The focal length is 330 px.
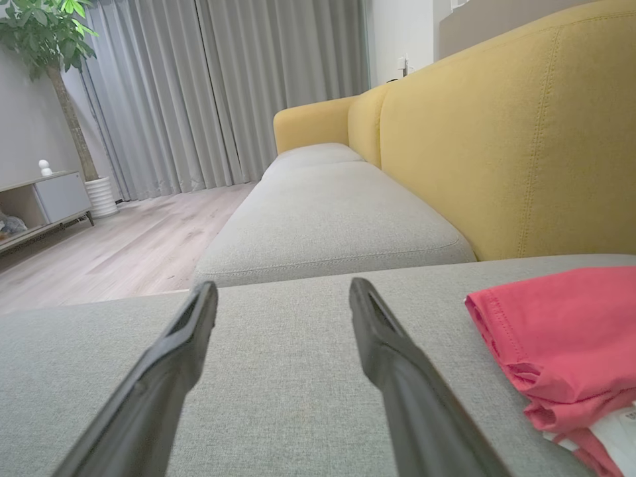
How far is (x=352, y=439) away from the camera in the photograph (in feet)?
0.667

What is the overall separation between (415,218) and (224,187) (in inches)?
128.84

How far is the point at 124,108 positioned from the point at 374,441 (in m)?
4.116

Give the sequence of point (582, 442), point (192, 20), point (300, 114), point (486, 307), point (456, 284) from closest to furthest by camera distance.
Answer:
point (582, 442) → point (486, 307) → point (456, 284) → point (300, 114) → point (192, 20)

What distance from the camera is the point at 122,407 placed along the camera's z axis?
0.060m

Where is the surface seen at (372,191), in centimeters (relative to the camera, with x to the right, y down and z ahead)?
(14.7, -12.7, 93.7)

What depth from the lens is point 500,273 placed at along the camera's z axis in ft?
1.349

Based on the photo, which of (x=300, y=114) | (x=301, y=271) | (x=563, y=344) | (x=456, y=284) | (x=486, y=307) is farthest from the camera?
(x=300, y=114)

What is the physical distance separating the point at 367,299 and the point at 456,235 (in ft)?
1.972

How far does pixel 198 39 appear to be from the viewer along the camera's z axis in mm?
3236

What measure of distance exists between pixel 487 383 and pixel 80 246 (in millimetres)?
2622

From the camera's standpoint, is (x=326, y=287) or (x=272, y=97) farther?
(x=272, y=97)

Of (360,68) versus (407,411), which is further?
(360,68)

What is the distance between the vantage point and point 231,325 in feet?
1.116

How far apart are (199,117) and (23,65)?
1.553m

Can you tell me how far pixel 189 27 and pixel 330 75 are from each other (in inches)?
57.61

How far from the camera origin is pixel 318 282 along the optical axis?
445 mm

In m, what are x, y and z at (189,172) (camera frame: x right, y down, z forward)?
(-1.451, -0.750, 3.625)

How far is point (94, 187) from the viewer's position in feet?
9.348

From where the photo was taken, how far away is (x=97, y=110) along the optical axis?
3373 mm

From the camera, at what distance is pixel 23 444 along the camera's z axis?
0.696ft

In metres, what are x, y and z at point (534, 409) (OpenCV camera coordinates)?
(0.130, 0.103, 0.200)
